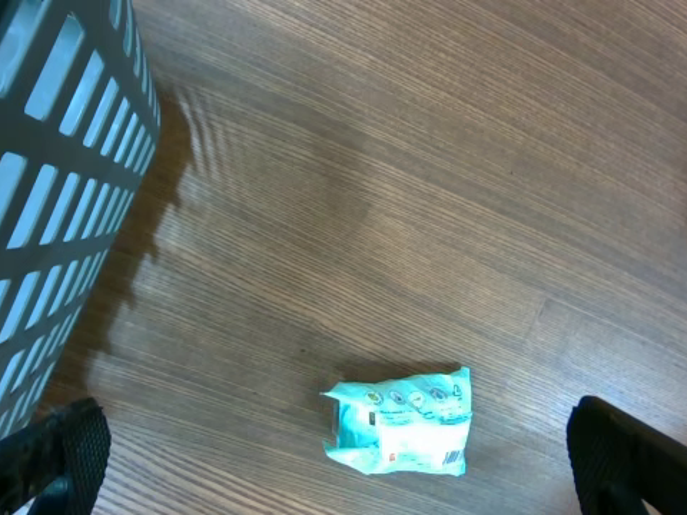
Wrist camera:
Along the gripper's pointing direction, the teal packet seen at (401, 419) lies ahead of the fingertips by 0.165 m.
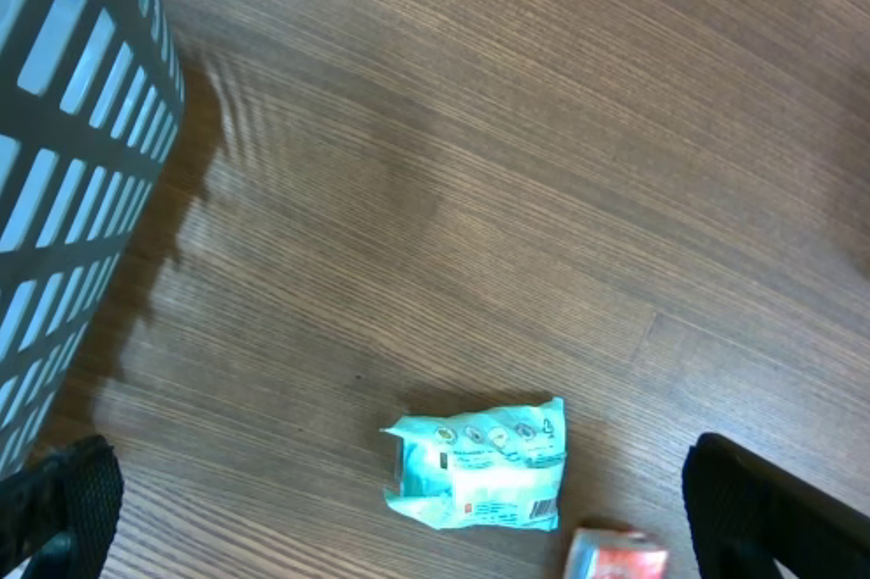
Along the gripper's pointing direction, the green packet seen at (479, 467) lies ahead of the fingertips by 0.163 m.
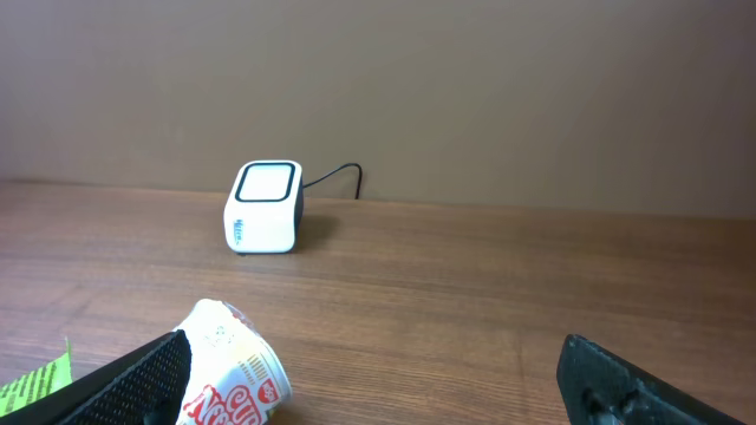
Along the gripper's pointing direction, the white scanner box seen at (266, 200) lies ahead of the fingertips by 0.378 m.
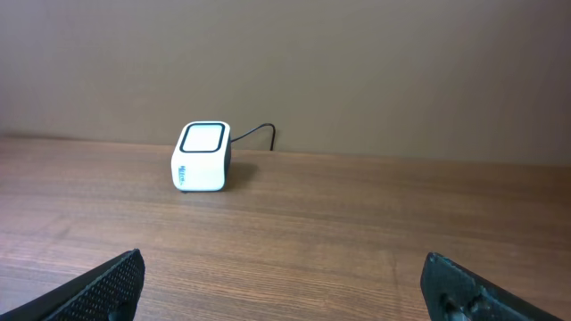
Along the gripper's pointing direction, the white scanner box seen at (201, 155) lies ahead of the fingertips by 0.368 m.
